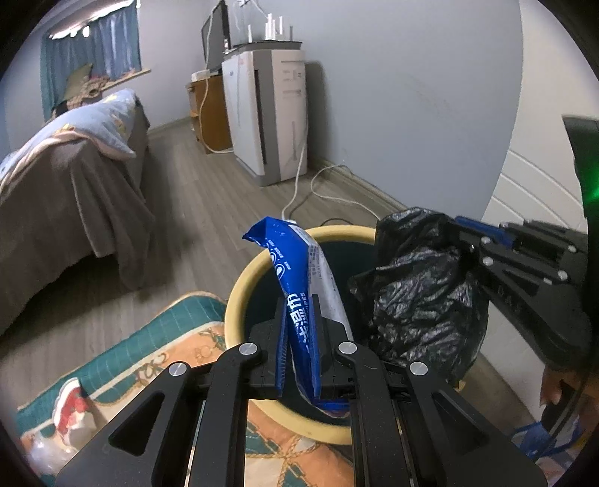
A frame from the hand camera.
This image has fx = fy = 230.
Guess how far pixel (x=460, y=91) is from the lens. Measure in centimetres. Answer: roughly 34.6 cm
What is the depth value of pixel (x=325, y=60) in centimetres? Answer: roughly 64.9 cm
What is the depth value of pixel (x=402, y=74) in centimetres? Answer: roughly 45.3 cm
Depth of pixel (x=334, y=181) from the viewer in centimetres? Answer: roughly 92.5 cm
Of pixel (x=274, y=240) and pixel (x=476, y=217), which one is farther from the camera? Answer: pixel (x=476, y=217)
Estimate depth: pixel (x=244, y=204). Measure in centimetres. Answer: roughly 84.6 cm
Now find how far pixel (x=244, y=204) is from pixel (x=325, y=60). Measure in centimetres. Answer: roughly 64.8 cm
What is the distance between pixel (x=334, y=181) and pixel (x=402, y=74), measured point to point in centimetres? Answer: roughly 53.1 cm
